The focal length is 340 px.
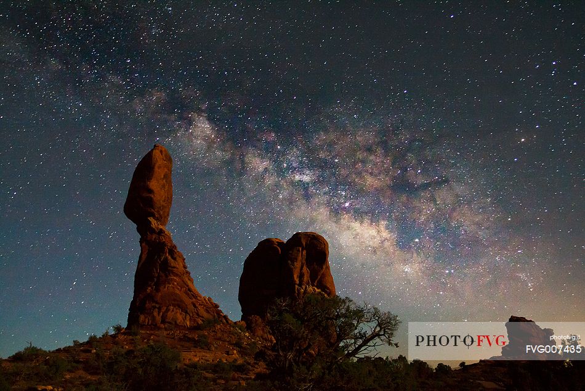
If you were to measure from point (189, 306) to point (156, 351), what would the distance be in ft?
37.5

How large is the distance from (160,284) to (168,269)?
1.74m

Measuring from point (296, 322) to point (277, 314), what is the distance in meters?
1.26

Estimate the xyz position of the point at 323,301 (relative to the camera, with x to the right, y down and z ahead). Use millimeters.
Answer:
(1764, 6024, 19047)

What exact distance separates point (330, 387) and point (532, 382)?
74.6 ft

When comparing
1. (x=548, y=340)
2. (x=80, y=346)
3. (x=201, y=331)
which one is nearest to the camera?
(x=80, y=346)

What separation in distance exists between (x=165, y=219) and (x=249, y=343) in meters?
17.9

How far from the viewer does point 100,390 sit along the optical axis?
601 inches

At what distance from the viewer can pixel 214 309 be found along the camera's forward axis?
34969 mm

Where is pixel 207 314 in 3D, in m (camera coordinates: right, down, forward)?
(-8.46, 11.82, 33.31)

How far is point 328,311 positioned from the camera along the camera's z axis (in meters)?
18.5

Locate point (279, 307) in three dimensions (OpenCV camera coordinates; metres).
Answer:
(-0.73, 6.16, 18.50)

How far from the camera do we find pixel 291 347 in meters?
17.8

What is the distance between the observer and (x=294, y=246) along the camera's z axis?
1902 inches

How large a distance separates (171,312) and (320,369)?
19344mm

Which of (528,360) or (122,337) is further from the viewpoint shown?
(528,360)

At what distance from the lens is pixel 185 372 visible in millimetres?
19766

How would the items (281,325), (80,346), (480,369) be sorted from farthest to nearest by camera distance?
(480,369) > (80,346) > (281,325)

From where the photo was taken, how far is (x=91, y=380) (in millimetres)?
17719

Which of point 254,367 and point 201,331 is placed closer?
point 254,367

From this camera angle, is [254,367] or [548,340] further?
[548,340]

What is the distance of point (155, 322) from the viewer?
29859 mm

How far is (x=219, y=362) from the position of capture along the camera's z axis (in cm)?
2261
